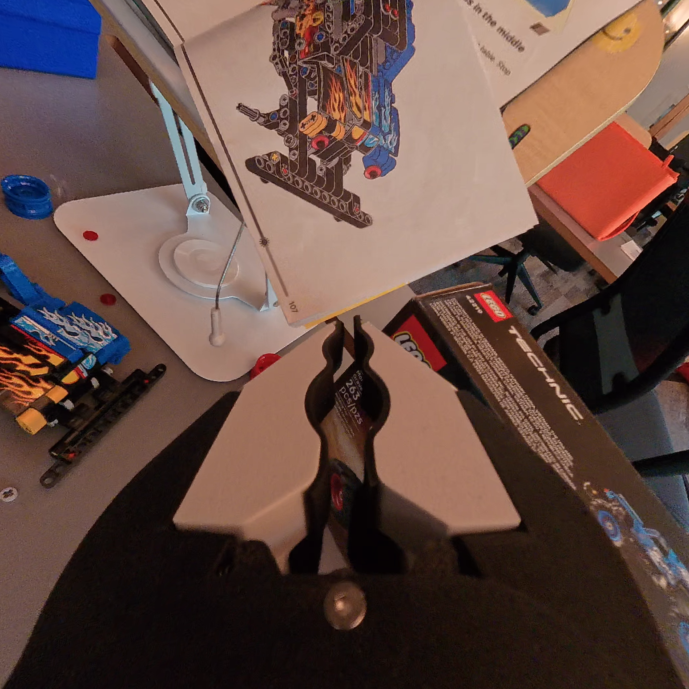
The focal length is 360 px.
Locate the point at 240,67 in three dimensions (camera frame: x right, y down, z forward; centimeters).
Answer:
(-4.8, -12.9, 17.3)

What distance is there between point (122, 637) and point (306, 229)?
148mm

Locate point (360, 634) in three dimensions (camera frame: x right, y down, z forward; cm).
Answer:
(0.2, 3.8, 4.5)

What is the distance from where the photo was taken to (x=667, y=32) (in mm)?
4049

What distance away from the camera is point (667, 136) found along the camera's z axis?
461.3 centimetres

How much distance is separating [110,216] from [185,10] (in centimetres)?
21.8

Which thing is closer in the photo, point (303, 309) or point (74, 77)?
point (303, 309)

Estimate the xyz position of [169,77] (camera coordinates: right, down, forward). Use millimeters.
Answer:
(-97, -147, 206)

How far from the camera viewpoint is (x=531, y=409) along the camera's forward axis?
16.5 centimetres

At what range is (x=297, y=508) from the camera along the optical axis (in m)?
0.067

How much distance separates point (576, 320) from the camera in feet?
3.568

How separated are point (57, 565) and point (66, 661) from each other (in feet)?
0.714

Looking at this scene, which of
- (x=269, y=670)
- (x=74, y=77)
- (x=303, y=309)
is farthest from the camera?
(x=74, y=77)

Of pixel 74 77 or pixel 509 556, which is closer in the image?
pixel 509 556

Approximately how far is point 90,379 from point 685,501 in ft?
4.142

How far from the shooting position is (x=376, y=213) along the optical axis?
16.5 cm

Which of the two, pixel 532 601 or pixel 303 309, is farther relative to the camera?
pixel 303 309

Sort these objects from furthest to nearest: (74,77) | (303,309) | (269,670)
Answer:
(74,77) > (303,309) > (269,670)

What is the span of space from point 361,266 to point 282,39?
4.44 inches

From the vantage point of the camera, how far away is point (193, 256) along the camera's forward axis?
359mm

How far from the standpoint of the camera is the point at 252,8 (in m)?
0.190

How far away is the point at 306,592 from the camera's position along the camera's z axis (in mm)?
49

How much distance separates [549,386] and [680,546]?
88mm
